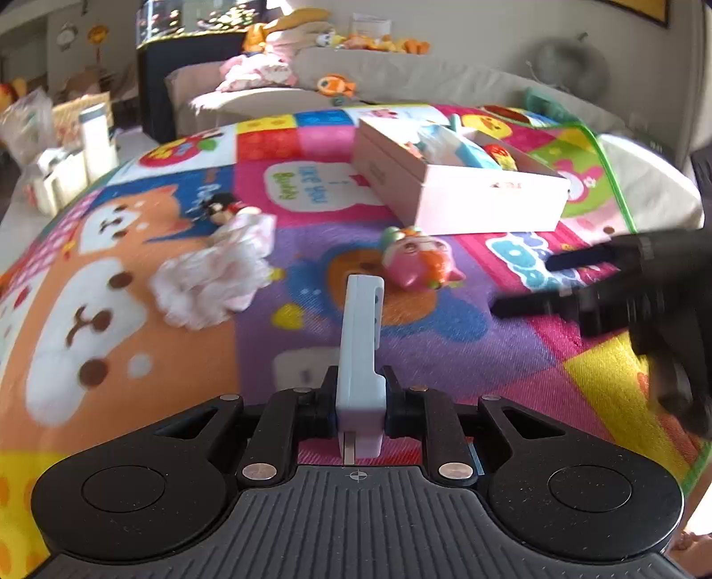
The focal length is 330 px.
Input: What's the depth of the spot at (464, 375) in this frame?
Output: 18.1 cm.
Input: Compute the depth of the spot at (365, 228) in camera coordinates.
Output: 29.7 cm.
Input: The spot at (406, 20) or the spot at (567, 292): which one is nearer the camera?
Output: The spot at (567, 292).
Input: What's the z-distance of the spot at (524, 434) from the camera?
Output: 7.6 cm.
